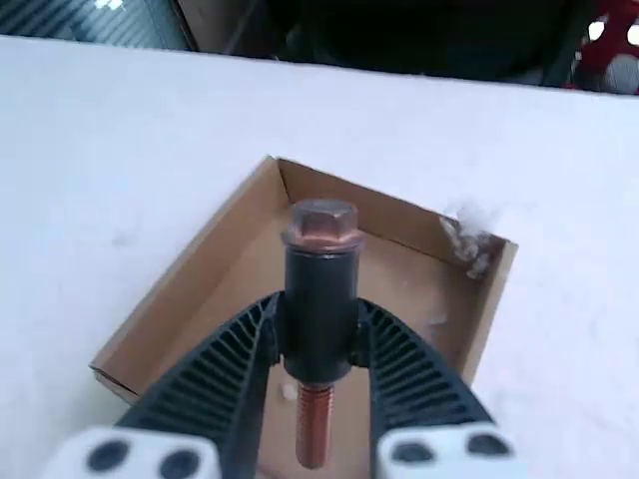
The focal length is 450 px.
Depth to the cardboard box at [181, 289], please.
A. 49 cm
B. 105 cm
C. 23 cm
C

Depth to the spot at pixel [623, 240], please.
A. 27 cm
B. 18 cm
A

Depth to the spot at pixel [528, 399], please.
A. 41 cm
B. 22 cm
B

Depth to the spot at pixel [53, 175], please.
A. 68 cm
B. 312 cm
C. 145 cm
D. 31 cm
D

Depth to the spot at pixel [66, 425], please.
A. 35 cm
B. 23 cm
B

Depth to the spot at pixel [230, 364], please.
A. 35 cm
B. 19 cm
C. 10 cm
C

